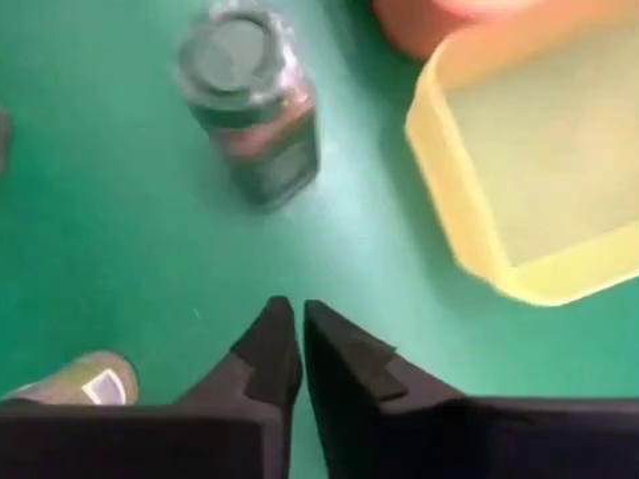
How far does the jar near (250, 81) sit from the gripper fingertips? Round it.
It's 8 cm.
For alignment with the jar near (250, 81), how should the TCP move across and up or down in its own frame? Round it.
Move the gripper 1 cm left and 5 cm up.
